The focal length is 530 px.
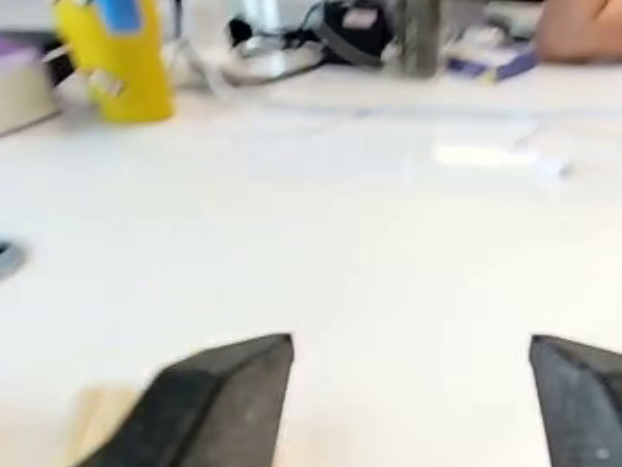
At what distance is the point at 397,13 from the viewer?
66.2cm

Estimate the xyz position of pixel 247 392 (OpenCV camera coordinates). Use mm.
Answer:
(-9, 23, 77)

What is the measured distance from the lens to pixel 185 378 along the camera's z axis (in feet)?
0.239

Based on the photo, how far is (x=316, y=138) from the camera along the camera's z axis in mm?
527

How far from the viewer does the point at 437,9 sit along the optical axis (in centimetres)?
65.5

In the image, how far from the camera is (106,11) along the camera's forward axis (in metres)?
0.505

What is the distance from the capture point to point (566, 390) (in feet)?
0.241

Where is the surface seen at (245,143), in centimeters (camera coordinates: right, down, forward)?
(-5.6, -7.8, 51.8)

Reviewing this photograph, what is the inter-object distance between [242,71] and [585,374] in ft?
2.192

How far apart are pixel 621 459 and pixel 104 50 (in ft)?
1.760

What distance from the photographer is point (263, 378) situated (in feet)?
0.276

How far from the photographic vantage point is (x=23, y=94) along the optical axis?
540 millimetres

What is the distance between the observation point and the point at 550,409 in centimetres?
8.1

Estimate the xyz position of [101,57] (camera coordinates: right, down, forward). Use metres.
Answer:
(-0.173, -0.143, 0.522)
